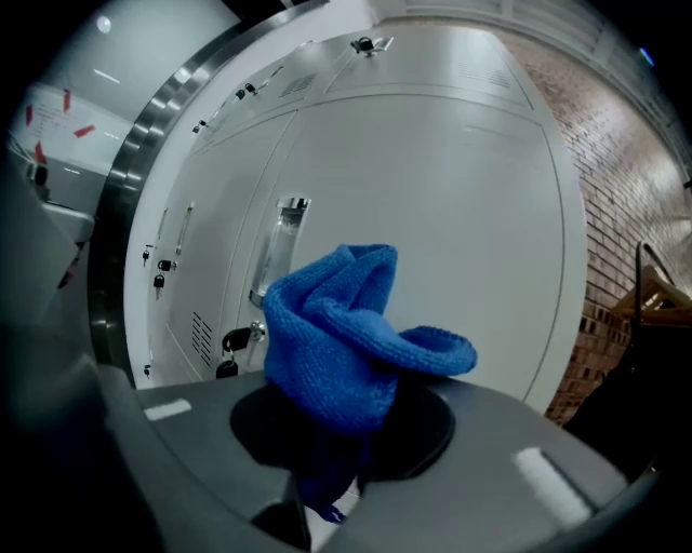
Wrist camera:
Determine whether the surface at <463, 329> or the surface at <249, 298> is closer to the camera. The surface at <463, 329> is closer to the camera.
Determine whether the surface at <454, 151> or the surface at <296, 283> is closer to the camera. The surface at <296, 283> is closer to the camera.
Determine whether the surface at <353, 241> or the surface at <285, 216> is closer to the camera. The surface at <353, 241> is closer to the camera.
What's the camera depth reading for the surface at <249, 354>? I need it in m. I'd say 0.142 metres.
